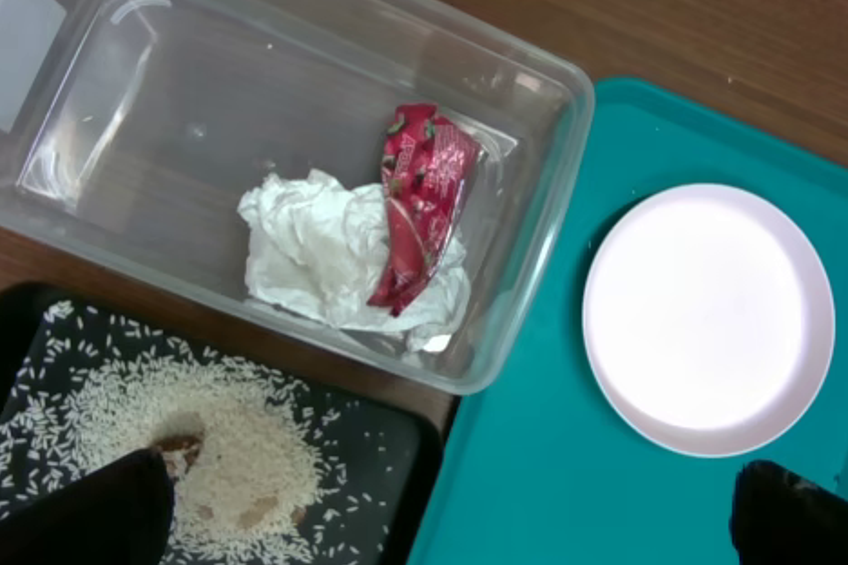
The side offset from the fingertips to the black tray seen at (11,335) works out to 27 centimetres to the left.
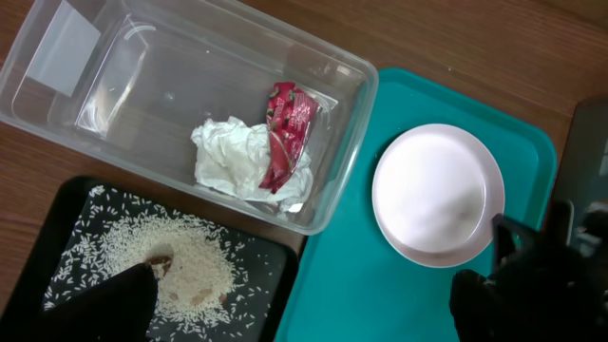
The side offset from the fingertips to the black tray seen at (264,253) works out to 5 centimetres to the left.
